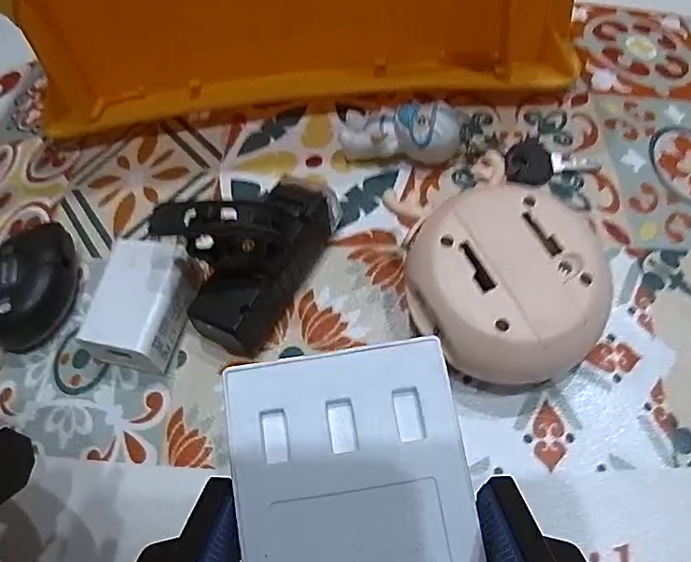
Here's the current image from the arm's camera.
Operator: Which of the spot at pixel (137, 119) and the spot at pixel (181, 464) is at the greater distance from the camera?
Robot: the spot at pixel (137, 119)
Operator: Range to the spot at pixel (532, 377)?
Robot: 6.8 inches
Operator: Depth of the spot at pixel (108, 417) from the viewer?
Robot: 8.1 inches
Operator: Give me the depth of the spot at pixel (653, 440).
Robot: 6.9 inches
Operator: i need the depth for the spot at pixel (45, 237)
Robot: 9.1 inches
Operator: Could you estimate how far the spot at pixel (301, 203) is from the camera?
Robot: 8.6 inches
